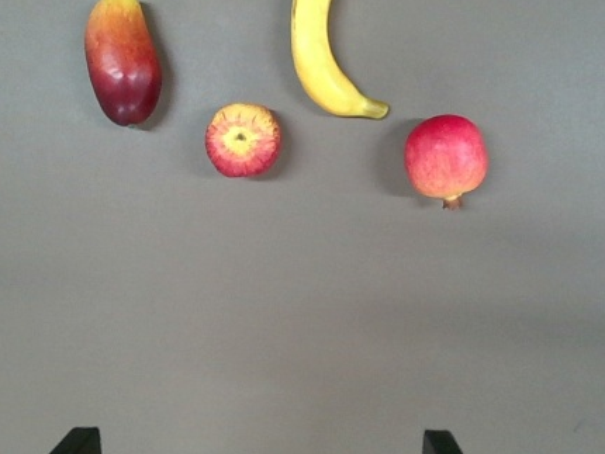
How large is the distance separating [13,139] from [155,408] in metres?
0.333

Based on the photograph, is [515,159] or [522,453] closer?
[515,159]

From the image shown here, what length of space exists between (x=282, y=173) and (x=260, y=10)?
6.32 inches

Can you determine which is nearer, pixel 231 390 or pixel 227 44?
pixel 227 44

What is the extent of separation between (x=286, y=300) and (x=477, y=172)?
0.775 ft

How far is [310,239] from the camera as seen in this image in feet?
1.889

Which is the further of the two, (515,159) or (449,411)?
(449,411)

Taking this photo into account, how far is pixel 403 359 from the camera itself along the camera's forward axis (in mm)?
589

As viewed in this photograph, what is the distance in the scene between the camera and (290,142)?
0.562 meters

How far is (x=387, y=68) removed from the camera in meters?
0.546

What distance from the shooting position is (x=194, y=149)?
0.568 metres

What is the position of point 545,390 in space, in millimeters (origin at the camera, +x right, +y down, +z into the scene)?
(264, 177, 585)

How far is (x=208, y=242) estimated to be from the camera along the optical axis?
58.2 cm

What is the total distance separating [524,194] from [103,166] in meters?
0.436

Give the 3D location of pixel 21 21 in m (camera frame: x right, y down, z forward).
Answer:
(-0.285, -0.208, 0.556)

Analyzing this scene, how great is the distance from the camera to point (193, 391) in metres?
0.610

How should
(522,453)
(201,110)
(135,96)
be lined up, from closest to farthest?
1. (135,96)
2. (201,110)
3. (522,453)

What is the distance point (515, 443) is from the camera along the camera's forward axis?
597 millimetres

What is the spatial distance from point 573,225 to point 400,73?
23.4 centimetres

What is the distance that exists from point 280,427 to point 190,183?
0.292 m

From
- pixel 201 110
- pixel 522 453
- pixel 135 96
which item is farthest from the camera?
pixel 522 453

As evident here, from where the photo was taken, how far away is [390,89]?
1.800 feet

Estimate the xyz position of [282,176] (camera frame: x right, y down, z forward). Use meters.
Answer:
(-0.021, -0.052, 0.567)
